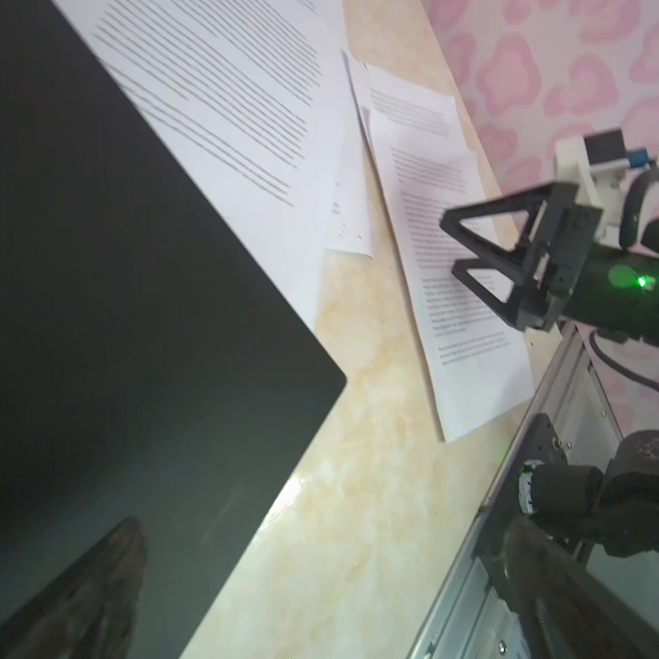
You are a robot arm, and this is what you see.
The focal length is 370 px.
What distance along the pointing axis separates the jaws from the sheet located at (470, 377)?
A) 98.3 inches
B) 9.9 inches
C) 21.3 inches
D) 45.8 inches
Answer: B
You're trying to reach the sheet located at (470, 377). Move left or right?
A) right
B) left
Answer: A
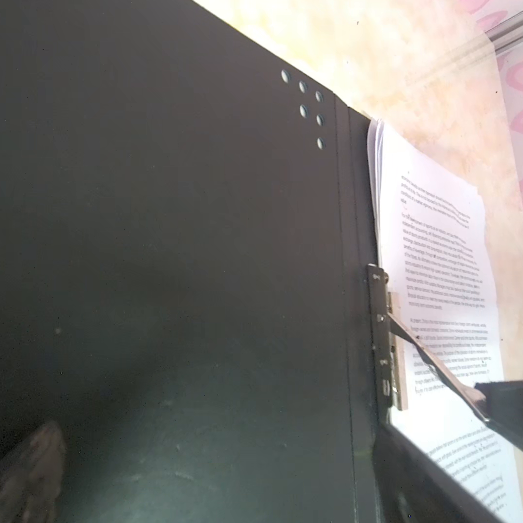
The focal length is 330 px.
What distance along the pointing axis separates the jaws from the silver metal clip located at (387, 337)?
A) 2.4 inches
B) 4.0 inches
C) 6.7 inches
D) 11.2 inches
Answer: B
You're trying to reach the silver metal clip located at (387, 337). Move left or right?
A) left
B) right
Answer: B
